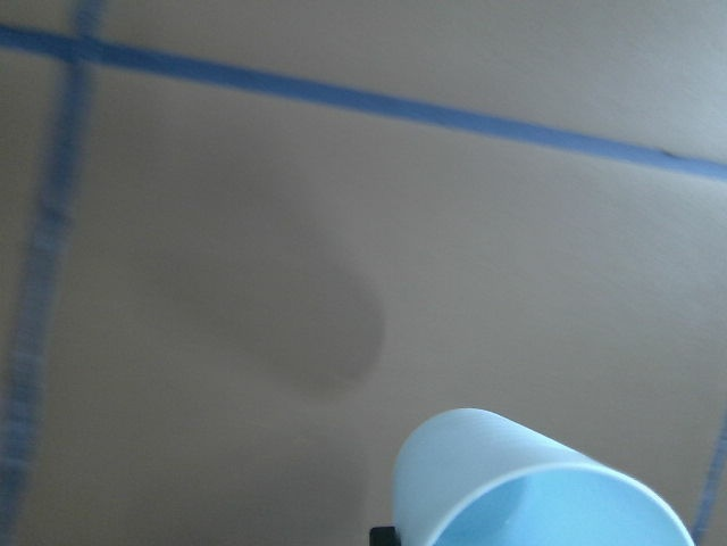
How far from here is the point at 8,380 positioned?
22.2cm

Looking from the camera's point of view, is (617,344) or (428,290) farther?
(617,344)

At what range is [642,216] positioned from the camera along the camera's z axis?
0.961ft

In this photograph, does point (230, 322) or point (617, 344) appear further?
point (617, 344)

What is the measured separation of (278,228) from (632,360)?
0.710 ft

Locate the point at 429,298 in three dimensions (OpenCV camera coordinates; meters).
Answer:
(0.033, 0.011, 0.266)

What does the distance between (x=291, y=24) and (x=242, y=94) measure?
0.123 ft

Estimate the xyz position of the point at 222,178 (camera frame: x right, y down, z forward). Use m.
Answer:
(-0.062, -0.043, 0.233)

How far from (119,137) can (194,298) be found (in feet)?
0.245

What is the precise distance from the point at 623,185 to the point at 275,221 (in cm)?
18.8

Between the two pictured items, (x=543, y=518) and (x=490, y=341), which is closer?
(x=543, y=518)

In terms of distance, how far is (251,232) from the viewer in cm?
23.9

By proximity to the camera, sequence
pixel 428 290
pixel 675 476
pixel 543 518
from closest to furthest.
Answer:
pixel 543 518, pixel 428 290, pixel 675 476

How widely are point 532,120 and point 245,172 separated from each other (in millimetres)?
145

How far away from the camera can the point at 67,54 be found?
21.1 cm

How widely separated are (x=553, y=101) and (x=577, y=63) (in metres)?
0.023

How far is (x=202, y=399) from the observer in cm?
24.5

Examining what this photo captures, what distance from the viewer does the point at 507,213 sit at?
271mm

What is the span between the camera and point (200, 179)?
23.0 centimetres

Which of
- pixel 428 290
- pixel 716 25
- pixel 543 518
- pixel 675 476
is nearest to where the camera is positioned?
pixel 543 518

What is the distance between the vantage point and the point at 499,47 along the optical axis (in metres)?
0.256

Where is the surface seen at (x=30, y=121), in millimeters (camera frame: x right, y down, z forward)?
(-134, -62, 211)

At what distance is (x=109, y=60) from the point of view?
0.707ft
